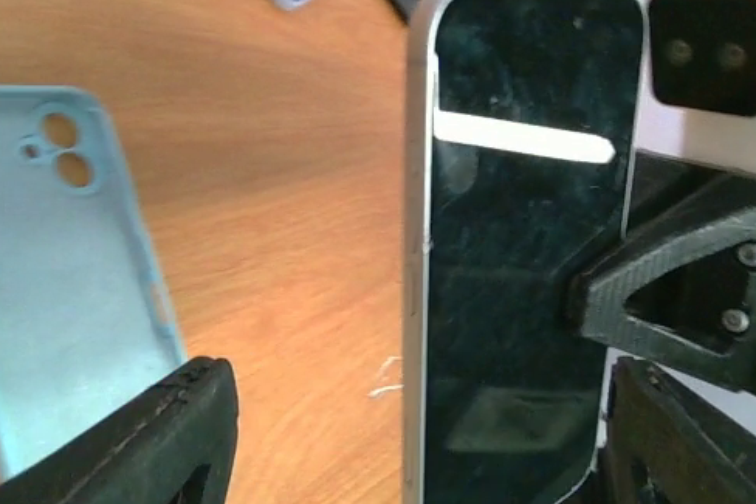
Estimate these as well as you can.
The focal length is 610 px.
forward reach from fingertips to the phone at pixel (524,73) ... 5cm.
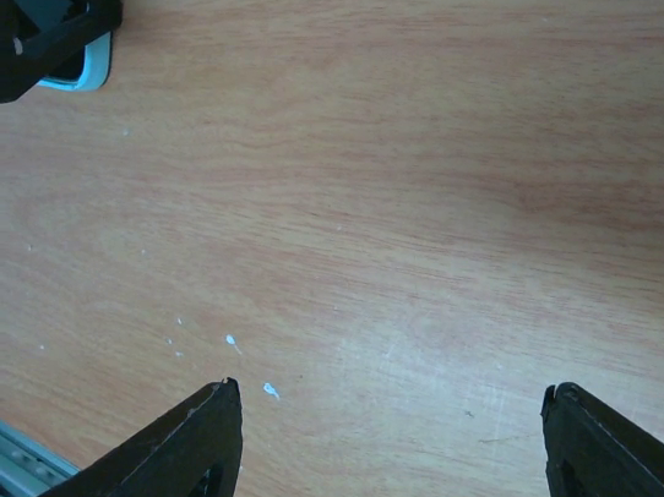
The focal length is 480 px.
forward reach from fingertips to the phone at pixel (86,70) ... 18cm.
